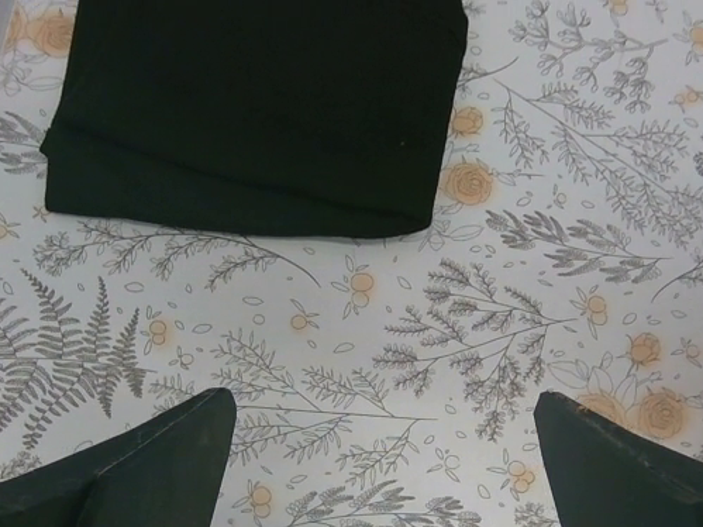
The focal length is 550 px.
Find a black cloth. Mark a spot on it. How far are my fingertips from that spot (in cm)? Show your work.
Where the fingertips would meet: at (383, 404), depth ~ 14.9 cm
Black cloth: at (274, 114), depth ~ 30.8 cm
Forward = object depth - fingertip depth = 30.8 - 14.9 = 15.9 cm
Right of the fingertips ~ -6.3 cm
Down from the fingertips ~ -14.3 cm
Distance = sqrt(forward**2 + right**2 + down**2) = sqrt(15.9**2 + (-6.3)**2 + (-14.3)**2) = 22.3 cm
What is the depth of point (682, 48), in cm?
35.0
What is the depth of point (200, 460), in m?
0.126
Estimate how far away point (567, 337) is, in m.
0.322
